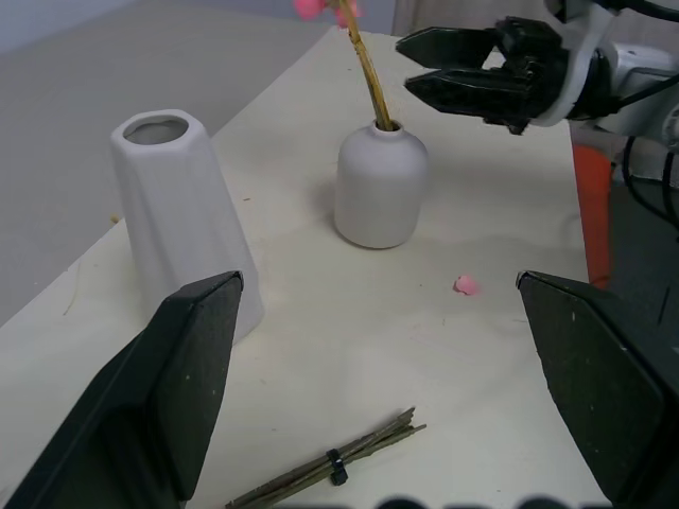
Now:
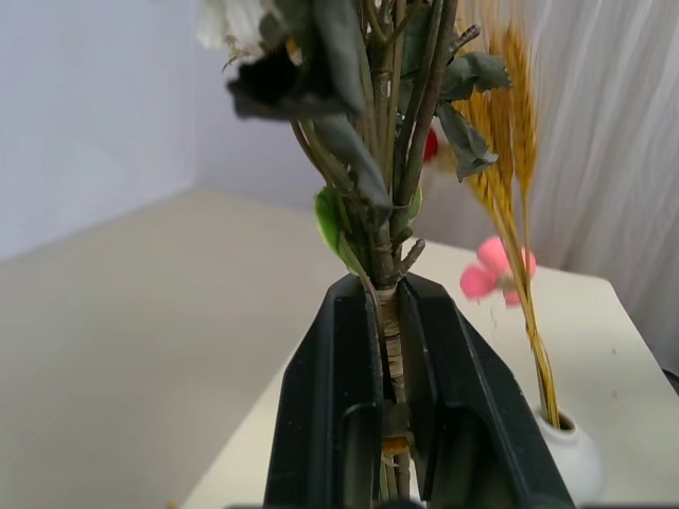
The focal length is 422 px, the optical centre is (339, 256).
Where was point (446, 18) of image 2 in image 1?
moved
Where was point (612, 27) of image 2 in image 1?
out of view
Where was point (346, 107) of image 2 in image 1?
moved
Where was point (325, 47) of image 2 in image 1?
moved
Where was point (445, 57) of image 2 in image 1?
moved
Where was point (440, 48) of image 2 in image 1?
moved
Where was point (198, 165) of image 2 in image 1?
out of view
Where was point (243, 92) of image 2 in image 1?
moved
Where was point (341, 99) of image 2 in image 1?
moved
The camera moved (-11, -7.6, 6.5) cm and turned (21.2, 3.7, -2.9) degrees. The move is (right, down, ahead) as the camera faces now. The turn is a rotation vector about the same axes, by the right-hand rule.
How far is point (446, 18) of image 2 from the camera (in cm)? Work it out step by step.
In image 1: it moved, so can't triangulate
Estimated depth ≈ 7.9 cm
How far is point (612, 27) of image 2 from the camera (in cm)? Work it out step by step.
In image 1: out of view, so can't triangulate
Estimated depth ≈ 92.0 cm
